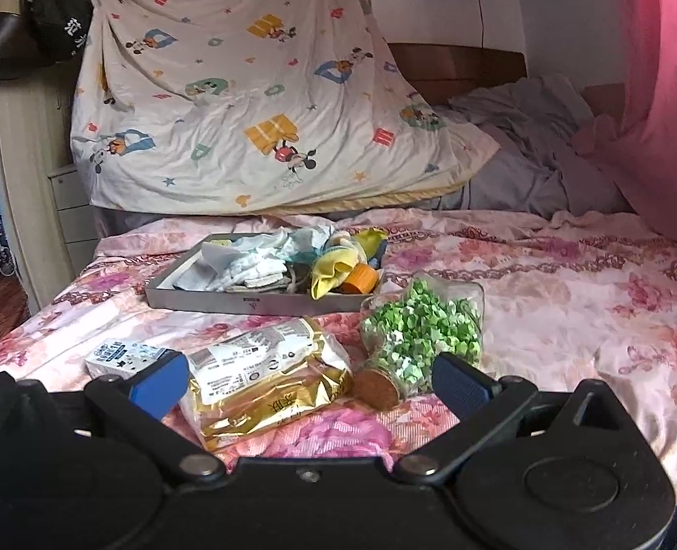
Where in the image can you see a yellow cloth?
(334,266)

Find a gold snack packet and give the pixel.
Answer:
(264, 376)

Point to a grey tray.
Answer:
(264, 305)

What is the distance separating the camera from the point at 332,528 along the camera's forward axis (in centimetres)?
4.4

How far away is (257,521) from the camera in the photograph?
0.146 ft

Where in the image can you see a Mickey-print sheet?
(244, 106)

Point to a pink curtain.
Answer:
[665,91]

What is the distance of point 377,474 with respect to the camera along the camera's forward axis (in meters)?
0.057

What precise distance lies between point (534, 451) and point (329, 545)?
0.140 ft

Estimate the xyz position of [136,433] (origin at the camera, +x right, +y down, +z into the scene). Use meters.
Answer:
(-0.040, 0.032, 0.062)

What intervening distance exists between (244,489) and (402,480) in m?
0.027

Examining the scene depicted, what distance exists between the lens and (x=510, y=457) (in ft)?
0.189

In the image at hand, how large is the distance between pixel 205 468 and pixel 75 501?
24mm

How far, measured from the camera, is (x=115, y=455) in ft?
0.171

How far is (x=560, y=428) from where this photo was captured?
0.064 m

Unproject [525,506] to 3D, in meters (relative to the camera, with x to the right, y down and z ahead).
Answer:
(0.030, 0.036, 0.045)

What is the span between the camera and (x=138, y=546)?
3.6 centimetres

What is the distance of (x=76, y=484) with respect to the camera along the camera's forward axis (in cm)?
4.3
